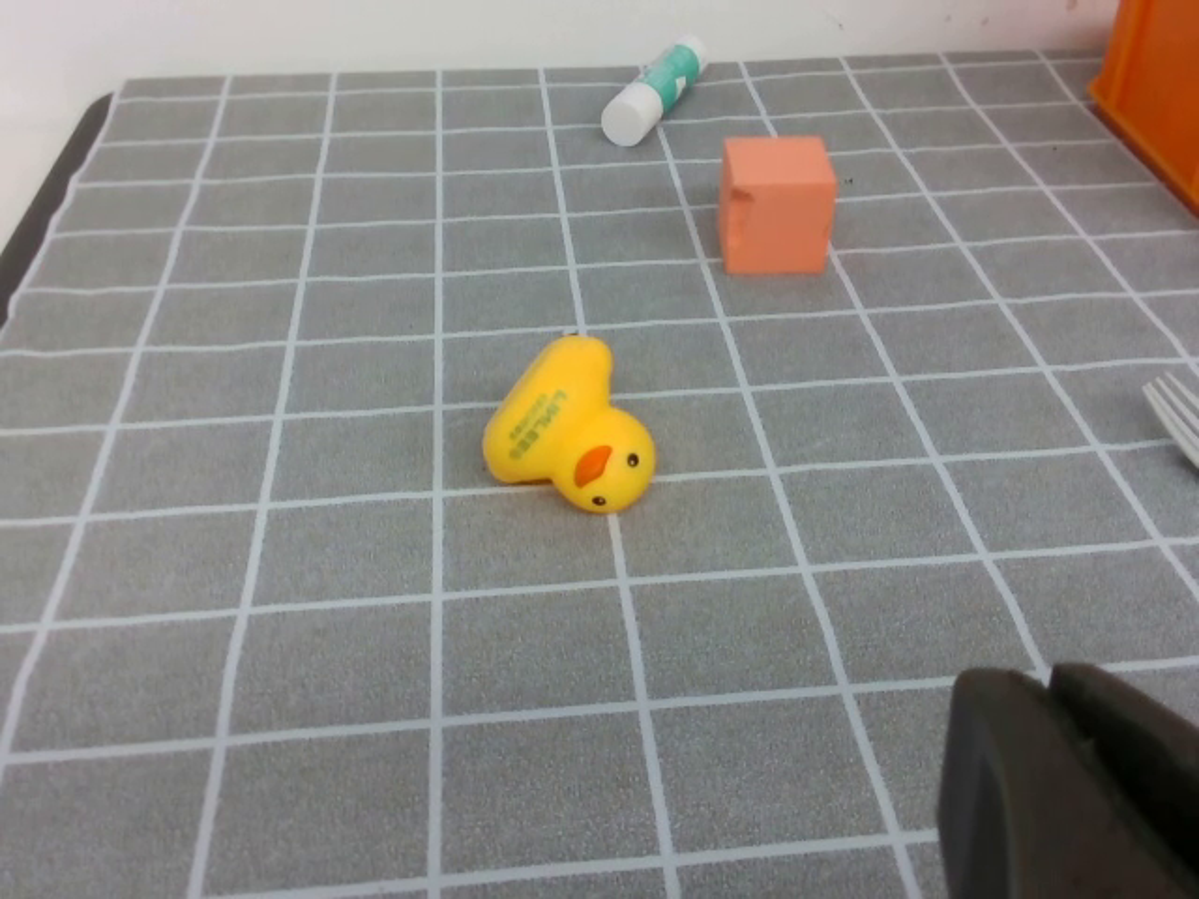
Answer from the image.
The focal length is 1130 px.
| distance between the yellow duck at pixel (x=555, y=429) and the fork at pixel (x=1168, y=394) | 20.1 cm |
| the yellow duck est. width | 4.3 cm |
| depth order the fork vs the yellow duck - farther | the fork |
